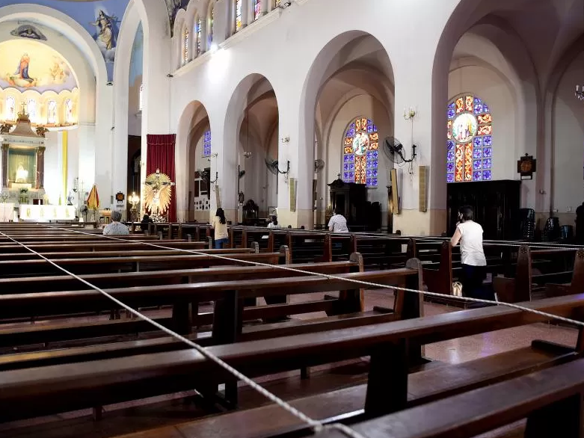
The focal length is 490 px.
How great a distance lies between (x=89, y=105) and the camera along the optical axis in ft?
85.9

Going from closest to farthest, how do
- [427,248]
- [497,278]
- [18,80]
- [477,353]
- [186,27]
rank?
1. [477,353]
2. [497,278]
3. [427,248]
4. [186,27]
5. [18,80]

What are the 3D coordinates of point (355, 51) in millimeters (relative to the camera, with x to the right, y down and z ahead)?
(1761, -4644, 13678)

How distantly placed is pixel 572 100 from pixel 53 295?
14.7 metres

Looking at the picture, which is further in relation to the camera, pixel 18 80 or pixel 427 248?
pixel 18 80

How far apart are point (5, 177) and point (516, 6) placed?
25672mm

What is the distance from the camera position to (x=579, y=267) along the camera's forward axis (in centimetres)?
378

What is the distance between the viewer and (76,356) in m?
1.98

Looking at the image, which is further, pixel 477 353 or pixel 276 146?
pixel 276 146

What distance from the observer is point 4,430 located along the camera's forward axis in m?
1.75

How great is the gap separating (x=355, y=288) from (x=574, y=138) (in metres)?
13.1

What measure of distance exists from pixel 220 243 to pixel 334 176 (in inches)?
435

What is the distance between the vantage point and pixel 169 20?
19.5m

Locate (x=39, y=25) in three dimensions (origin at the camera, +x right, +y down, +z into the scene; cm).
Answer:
(-1298, -997, 2475)

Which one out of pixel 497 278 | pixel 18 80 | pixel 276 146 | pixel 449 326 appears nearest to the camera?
pixel 449 326

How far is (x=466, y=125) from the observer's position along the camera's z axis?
51.1 feet

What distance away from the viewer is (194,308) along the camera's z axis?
12.2 feet

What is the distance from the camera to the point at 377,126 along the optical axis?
18.2 metres

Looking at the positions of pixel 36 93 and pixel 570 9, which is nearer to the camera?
pixel 570 9

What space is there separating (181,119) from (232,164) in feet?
13.8

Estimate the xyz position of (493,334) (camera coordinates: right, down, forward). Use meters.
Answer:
(1.73, 0.99, 4.25)

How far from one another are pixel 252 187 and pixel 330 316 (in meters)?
19.4

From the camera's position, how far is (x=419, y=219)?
9.74 meters
